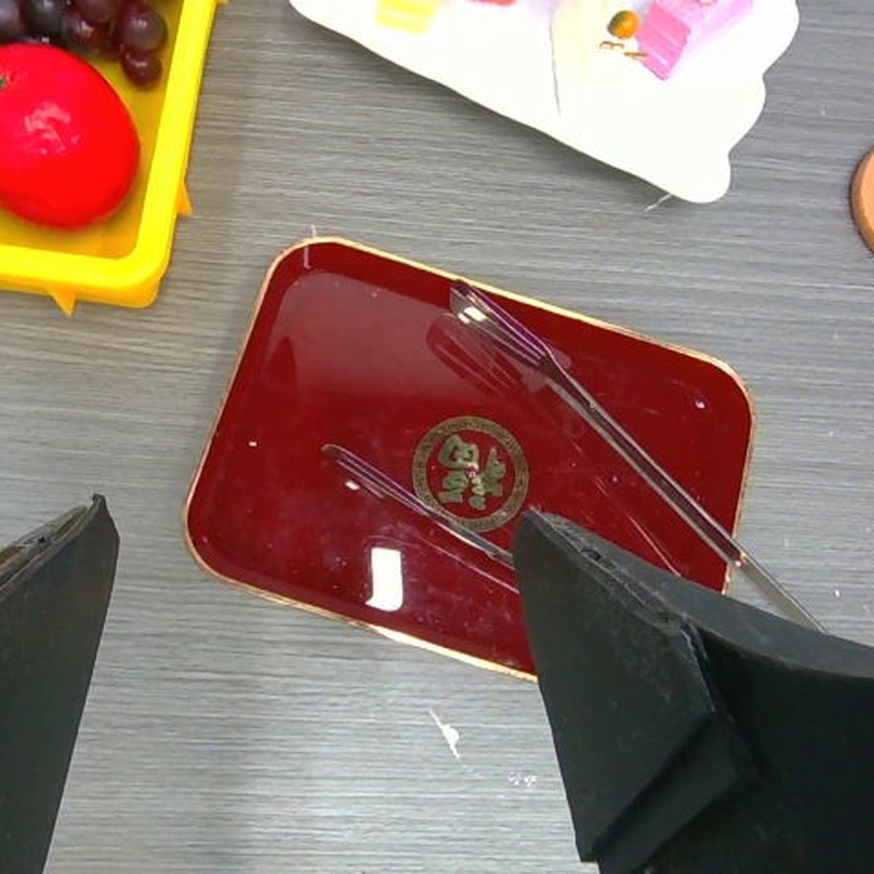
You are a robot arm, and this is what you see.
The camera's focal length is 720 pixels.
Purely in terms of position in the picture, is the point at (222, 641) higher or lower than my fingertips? Lower.
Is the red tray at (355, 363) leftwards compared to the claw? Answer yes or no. No.
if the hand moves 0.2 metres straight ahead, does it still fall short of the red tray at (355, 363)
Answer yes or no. No.
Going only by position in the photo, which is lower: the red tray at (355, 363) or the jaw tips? The jaw tips.
